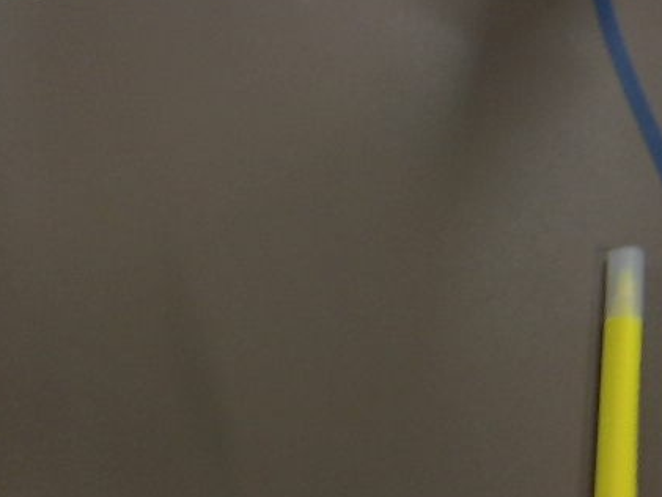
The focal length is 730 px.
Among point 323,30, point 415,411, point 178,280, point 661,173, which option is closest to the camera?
point 415,411

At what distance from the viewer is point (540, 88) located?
385 millimetres

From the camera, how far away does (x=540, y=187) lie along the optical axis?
362 millimetres

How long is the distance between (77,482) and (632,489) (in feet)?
0.761

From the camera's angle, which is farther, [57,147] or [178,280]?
[57,147]

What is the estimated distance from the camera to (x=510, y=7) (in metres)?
0.406

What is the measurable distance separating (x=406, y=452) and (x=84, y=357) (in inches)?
5.89

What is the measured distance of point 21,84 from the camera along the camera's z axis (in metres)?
0.385

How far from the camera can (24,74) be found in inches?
15.23

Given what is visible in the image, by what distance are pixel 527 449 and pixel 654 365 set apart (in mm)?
70

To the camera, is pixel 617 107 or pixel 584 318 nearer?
pixel 584 318

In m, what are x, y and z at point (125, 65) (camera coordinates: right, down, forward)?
(-0.109, -0.097, 0.390)

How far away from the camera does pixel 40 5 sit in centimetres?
40.5

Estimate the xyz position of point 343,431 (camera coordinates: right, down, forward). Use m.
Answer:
(0.005, 0.079, 0.313)

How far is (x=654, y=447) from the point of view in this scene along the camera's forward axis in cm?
31.2

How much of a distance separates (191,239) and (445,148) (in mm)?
134

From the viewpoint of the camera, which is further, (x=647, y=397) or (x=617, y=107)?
(x=617, y=107)

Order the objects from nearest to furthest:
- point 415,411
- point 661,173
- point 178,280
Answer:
point 415,411 < point 178,280 < point 661,173

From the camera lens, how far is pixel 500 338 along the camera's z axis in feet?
1.085

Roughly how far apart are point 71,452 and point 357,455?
12.3 cm

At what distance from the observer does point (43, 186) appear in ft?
1.182

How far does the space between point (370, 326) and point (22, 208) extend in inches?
7.06

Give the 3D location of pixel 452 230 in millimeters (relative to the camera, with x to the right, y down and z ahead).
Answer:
(58, -9, 352)
